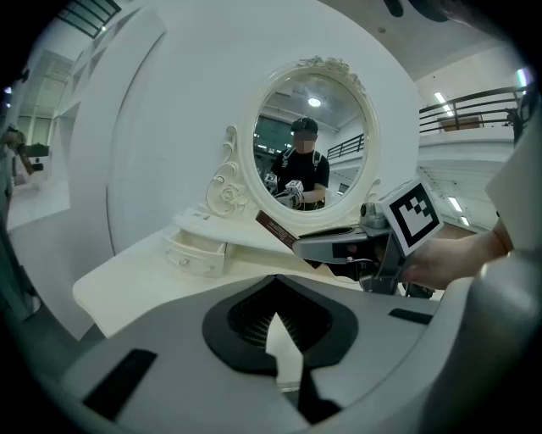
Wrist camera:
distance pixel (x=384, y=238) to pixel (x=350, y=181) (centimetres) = 43.8
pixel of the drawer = (x=196, y=252)
